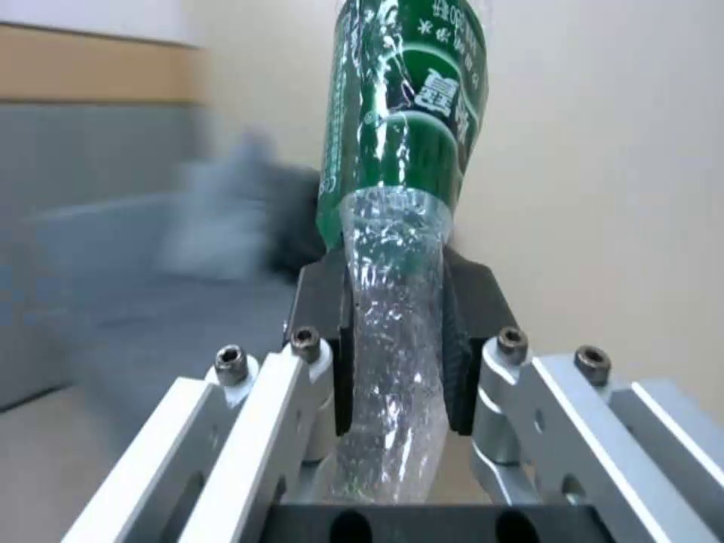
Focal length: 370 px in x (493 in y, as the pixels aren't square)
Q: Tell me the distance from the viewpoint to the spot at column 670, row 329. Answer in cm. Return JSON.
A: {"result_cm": 70.9}
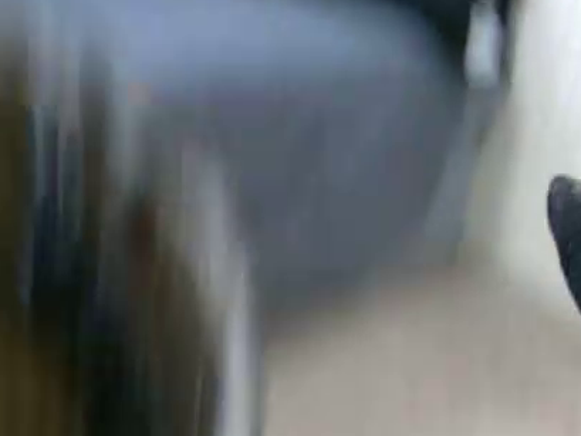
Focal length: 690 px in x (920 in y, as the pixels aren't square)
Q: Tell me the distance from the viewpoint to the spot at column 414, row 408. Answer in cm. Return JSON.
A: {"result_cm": 85.3}
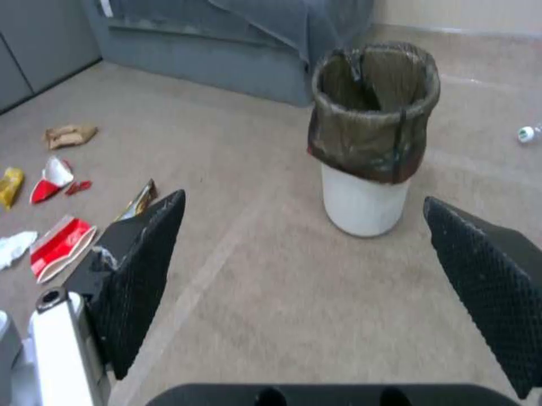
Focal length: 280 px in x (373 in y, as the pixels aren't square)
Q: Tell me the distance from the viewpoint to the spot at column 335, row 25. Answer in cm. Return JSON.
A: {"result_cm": 97.3}
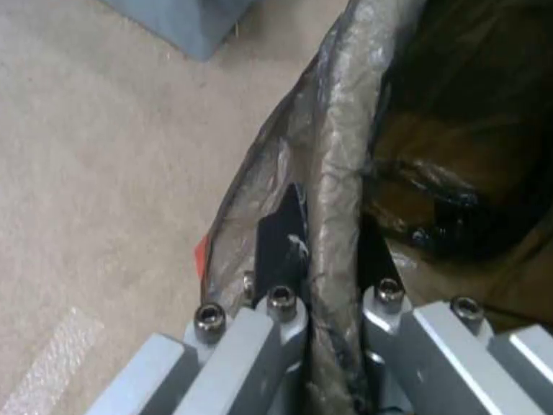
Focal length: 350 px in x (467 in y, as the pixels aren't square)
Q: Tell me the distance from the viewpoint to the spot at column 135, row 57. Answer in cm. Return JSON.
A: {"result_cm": 57.4}
